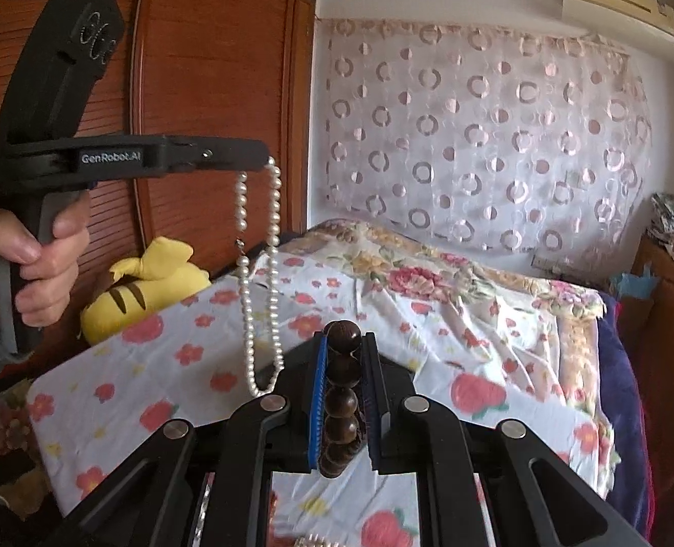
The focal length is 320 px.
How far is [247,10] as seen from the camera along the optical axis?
83.5 centimetres

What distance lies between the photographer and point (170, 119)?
78.8 centimetres

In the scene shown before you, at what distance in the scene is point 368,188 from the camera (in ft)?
7.208

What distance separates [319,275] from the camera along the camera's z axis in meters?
1.124

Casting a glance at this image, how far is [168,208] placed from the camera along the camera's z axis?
2.939 ft

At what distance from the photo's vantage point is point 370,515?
0.734 feet

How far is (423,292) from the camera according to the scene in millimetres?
1105

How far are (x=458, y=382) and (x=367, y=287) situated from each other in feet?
2.382

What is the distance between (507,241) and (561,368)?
131.7 cm

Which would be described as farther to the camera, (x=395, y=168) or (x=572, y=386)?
(x=395, y=168)

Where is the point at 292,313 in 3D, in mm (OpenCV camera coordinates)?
(-73, 65, 509)

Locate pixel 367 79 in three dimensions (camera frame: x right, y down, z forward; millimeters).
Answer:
(201, -1327, 1856)

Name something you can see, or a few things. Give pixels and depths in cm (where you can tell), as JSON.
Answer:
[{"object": "pearl necklace", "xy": [272, 247]}, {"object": "wooden wardrobe", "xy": [203, 74], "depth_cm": 82.0}, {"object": "yellow plush toy", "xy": [152, 283], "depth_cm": 71.4}, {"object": "floral sheet", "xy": [448, 329], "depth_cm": 89.6}]

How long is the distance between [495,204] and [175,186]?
1.778m

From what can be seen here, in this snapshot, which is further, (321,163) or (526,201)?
(321,163)

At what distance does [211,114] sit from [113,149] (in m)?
1.030

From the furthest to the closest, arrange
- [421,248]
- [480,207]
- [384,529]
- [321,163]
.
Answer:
[321,163]
[480,207]
[421,248]
[384,529]

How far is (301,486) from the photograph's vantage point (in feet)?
0.821
